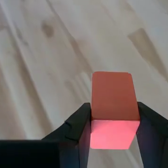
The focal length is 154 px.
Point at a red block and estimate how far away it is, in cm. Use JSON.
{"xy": [111, 94], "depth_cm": 10.5}
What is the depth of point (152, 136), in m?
0.074
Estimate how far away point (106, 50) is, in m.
0.267
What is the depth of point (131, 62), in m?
0.256
